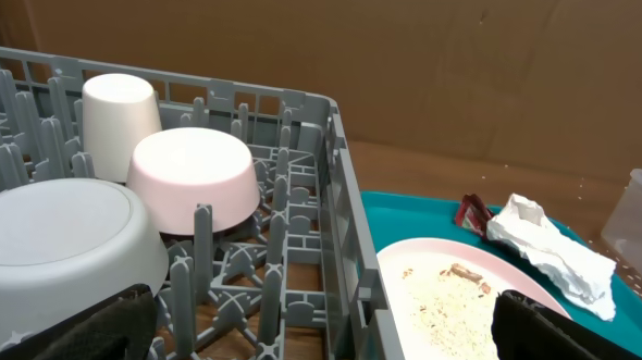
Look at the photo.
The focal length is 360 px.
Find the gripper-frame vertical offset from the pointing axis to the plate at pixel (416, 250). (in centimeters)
down by 14.5cm

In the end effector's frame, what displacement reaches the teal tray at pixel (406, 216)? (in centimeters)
right by 10.0cm, down by 16.4cm, forward by 30.6cm

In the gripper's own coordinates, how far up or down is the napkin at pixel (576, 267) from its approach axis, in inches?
down by 6.7in

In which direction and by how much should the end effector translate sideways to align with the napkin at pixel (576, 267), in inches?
right by 10.2in

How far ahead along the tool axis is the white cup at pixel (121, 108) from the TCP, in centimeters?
23.6cm

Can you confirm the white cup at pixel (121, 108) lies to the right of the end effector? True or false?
false

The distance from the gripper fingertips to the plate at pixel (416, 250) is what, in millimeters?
273mm

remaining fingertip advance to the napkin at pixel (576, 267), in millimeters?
217mm

